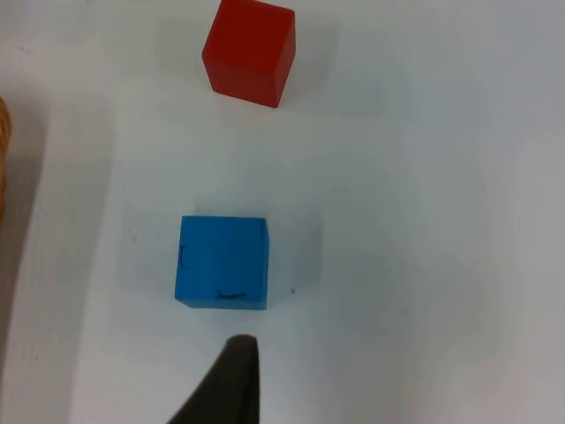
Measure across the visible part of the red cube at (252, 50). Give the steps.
Physical size ~ 6.3 cm
Edge pixels: (206, 38), (292, 61)
Apparent size = sqrt((292 - 206)**2 + (61 - 38)**2) = 89 px
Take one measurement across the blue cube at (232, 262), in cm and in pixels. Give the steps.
Physical size ~ 5.1 cm
Edge pixels: (177, 261), (267, 264)
Apparent size = sqrt((267 - 177)**2 + (264 - 261)**2) = 90 px
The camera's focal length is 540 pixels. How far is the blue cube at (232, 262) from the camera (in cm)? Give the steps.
Distance from the camera = focal length * physical size / apparent size = 540 * 5.1 / 90 = 30.6 cm
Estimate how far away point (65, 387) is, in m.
0.337
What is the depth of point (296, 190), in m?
0.368
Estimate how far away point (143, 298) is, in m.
0.351
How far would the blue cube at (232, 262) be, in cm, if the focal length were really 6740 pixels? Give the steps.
Distance from the camera = focal length * physical size / apparent size = 6740 * 5.1 / 90 = 381.9 cm
